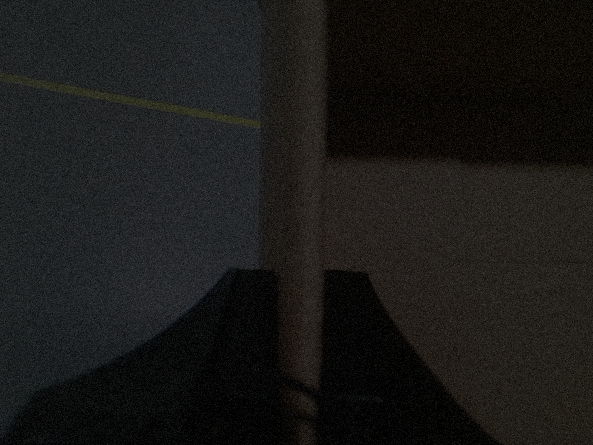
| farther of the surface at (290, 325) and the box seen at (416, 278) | box seen at (416, 278) |
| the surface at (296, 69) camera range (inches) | 4 |
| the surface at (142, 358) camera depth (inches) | 3 |
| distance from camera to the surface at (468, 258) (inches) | 13 |
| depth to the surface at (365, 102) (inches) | 13 |
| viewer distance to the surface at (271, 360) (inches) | 3 |
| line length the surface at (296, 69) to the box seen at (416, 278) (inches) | 9 |
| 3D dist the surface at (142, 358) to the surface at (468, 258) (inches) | 11 |
